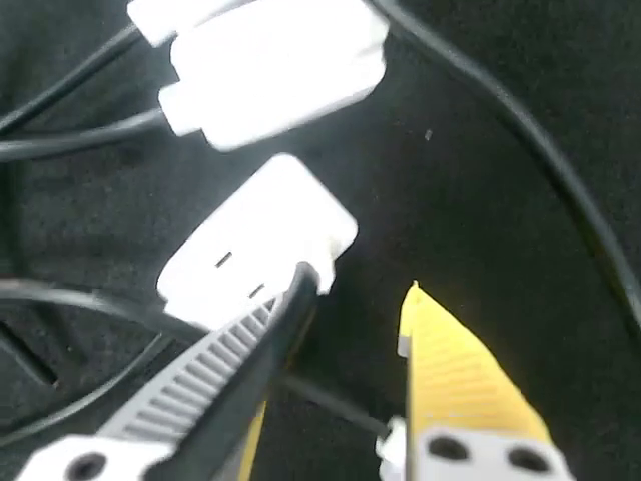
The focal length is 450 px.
Input: What is the depth value of the point at column 589, row 271?
[1] 14 centimetres
[2] 26 centimetres
Output: 1
Input: Roughly how far is the point at column 42, row 440 from the point at column 484, row 231 in the actual scene?
[1] 14 centimetres
[2] 28 centimetres
Output: 1
Input: The point at column 42, row 440: less than 6 centimetres from camera?
[1] Yes
[2] No
Output: 2
Input: Compute the depth of the white socket block at pixel column 250, row 246 in camera coordinates.
[1] 12 centimetres
[2] 6 centimetres
Output: 1
Input: The point at column 582, row 303 — depth?
[1] 7 centimetres
[2] 14 centimetres
[3] 28 centimetres
Output: 2
Input: Work out how far the point at column 188, row 152 is from the point at column 589, row 271.
[1] 27 centimetres
[2] 6 centimetres
[3] 13 centimetres
[4] 3 centimetres
Output: 3
Input: Please tell me the depth of the point at column 436, row 207 as seen from the camera.
[1] 13 centimetres
[2] 4 centimetres
[3] 25 centimetres
[4] 7 centimetres
Output: 1
